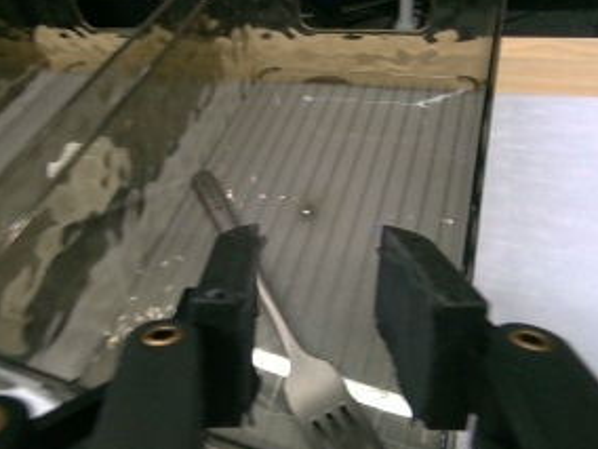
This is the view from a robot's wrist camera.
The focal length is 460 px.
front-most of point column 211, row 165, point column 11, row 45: point column 211, row 165
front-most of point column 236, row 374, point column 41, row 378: point column 236, row 374
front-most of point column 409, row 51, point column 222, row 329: point column 222, row 329
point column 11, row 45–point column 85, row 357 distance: 27.3 cm
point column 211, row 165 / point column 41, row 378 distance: 18.6 cm
